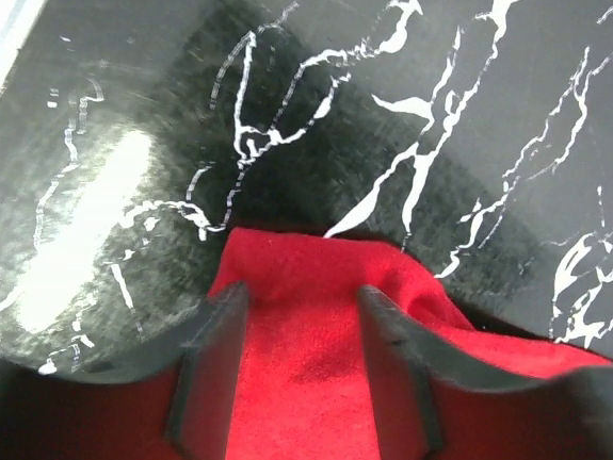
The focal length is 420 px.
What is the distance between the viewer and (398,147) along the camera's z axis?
15.1 centimetres

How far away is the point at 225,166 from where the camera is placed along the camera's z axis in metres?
0.141

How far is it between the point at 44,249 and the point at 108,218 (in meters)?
0.024

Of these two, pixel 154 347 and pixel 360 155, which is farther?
pixel 360 155

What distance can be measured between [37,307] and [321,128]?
0.116 meters

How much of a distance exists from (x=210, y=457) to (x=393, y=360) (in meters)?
0.047

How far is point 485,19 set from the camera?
0.144m

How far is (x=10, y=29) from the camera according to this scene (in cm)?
11.9

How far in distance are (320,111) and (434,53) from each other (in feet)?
0.146

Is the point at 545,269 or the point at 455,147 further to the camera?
the point at 545,269

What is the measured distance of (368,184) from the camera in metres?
0.153

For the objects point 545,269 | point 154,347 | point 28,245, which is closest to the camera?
point 154,347

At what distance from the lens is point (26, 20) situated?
0.390ft

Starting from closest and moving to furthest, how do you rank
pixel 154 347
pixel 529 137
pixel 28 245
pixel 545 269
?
1. pixel 154 347
2. pixel 28 245
3. pixel 529 137
4. pixel 545 269

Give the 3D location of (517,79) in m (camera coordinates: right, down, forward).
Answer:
(0.078, -0.055, 0.153)

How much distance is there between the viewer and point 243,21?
13.0 cm

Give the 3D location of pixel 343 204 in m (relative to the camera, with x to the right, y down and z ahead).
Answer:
(0.014, -0.009, 0.154)

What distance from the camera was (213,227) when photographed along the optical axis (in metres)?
0.147

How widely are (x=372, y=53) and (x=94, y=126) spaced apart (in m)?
0.093

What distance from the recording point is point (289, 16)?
132mm

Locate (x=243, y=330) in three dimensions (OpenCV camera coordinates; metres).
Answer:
(-0.021, 0.034, 0.138)

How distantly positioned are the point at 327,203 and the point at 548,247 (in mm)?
102

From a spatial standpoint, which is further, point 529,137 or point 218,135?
point 529,137
